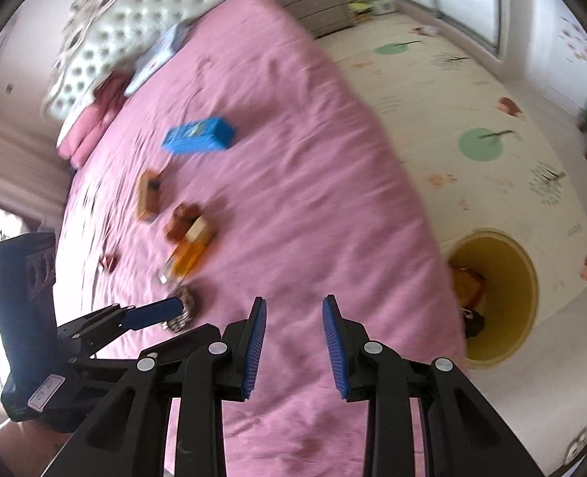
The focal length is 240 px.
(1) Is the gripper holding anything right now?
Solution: No, its black fingers are open with nothing between them.
(2) Which of the spot at pixel (127, 348) or the spot at pixel (181, 347) is the shorter distance from the camera?
Solution: The spot at pixel (181, 347)
(3) If I'm looking through this camera, how far away is the spot at pixel (455, 178) (centimetres)? A rough figure will do. Don't use digits.
Solution: Sixty-eight centimetres
(4) Is it the case that the blue box @ (198, 135) lies farther from the camera than the spot at pixel (257, 320)?
Solution: Yes
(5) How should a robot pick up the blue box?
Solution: Grip it gently by its narrow sides so it doesn't get crushed.
(6) Please identify which of the spot at pixel (197, 160) and the spot at pixel (140, 158) is nearest the camera.
Solution: The spot at pixel (197, 160)
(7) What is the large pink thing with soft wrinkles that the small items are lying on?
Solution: A bed sheet
